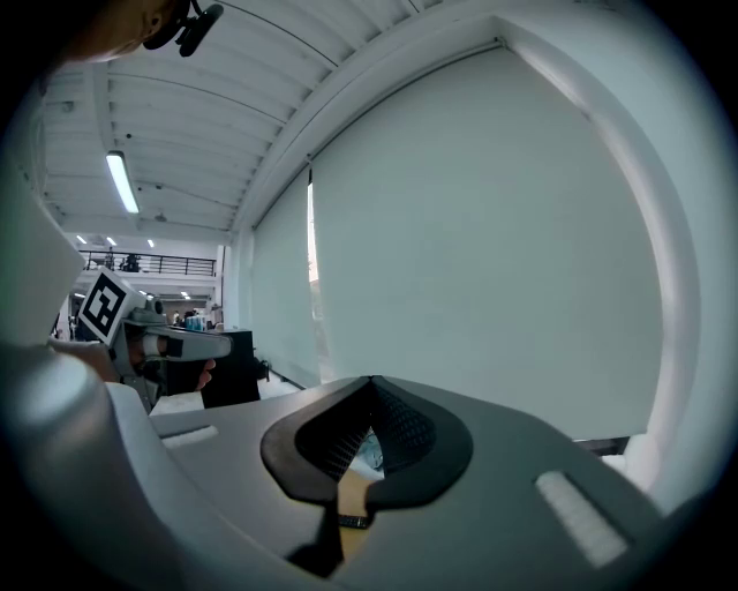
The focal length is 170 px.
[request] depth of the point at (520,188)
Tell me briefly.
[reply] Looks like 43.7 cm.
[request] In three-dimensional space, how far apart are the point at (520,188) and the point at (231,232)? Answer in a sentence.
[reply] I'd say 398.2 cm.
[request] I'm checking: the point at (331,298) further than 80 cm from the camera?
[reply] yep
